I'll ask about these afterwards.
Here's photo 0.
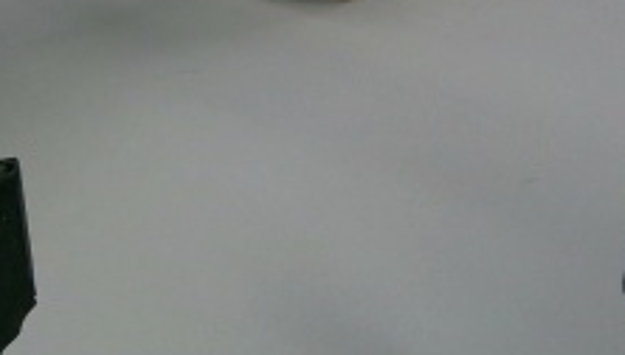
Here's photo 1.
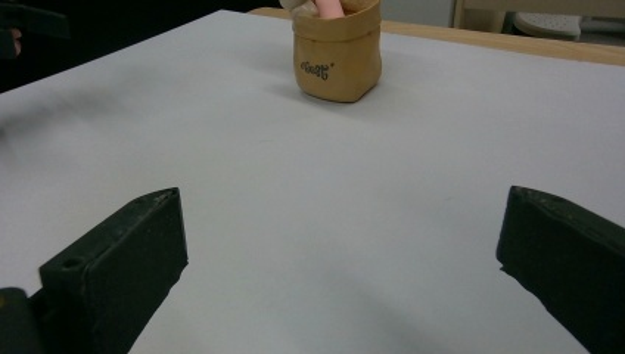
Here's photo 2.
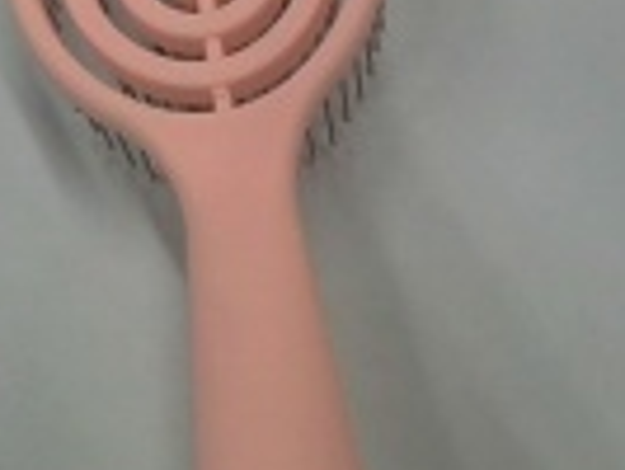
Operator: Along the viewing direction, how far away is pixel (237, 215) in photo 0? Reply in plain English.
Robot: Estimated at 8.2 inches.
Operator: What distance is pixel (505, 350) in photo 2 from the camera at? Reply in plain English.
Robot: Its depth is about 7.4 inches.
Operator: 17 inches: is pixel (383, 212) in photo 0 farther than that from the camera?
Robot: nope
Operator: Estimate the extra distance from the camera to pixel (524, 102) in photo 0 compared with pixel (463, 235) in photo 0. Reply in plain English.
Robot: Pixel (524, 102) in photo 0 is farther by 1.5 inches.
